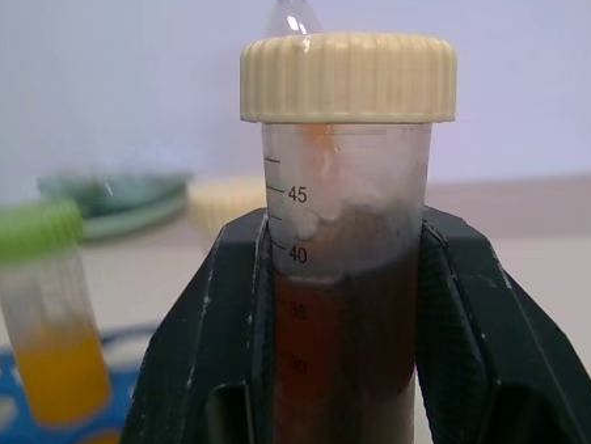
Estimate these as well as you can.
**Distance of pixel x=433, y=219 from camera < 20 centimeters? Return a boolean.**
True

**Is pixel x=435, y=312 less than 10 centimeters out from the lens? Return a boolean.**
True

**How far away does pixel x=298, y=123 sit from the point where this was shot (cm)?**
Estimated at 7.1 centimeters.

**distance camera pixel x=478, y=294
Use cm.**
Looks like 6.7 centimeters.

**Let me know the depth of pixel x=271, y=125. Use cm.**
Maybe 7.5 centimeters.

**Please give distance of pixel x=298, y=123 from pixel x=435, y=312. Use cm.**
It comes to 3.3 centimeters.

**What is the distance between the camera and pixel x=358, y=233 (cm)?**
Maybe 7.4 centimeters.

